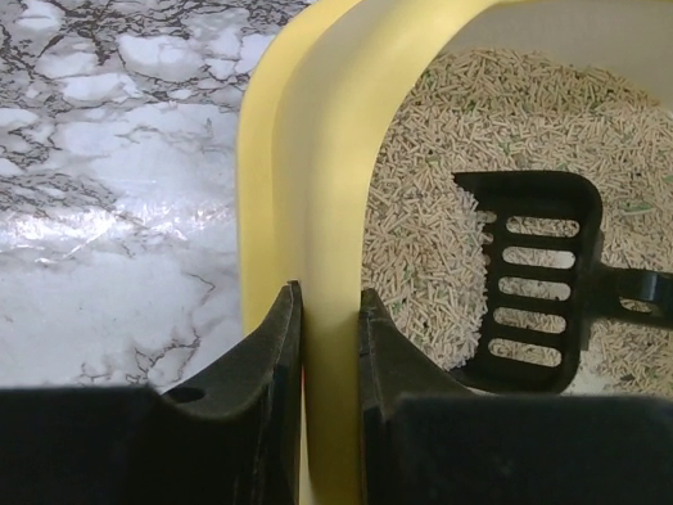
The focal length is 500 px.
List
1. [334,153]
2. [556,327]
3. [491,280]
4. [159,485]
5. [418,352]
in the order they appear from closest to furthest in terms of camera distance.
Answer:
1. [159,485]
2. [418,352]
3. [334,153]
4. [556,327]
5. [491,280]

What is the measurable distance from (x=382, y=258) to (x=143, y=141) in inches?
5.13

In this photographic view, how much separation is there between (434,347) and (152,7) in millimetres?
222

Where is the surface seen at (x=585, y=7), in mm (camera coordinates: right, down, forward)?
(112, -110, 216)

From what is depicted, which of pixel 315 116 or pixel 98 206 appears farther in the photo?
pixel 98 206

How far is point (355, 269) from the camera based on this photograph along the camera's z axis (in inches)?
4.72

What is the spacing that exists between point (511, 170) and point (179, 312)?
18.5 cm

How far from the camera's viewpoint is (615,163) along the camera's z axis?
272 mm

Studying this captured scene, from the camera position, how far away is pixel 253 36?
0.843 feet

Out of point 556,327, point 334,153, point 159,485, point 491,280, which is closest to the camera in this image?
point 159,485

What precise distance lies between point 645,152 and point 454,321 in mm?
147

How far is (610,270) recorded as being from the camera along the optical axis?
8.05 inches

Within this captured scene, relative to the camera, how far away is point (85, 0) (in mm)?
242

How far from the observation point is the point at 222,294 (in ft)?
0.838

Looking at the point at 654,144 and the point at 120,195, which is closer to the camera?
the point at 120,195

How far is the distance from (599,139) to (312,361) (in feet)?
0.754

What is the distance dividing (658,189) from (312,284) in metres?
0.246

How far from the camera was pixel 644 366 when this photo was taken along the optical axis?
11.29 inches

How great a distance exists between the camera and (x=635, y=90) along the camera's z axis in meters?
0.270

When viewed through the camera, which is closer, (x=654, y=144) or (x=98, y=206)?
(x=98, y=206)

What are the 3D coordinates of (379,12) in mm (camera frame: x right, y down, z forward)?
(10, -57, 117)

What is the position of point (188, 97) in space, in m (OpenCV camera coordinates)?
(-0.074, -0.078, 0.251)

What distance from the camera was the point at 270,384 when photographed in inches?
3.18
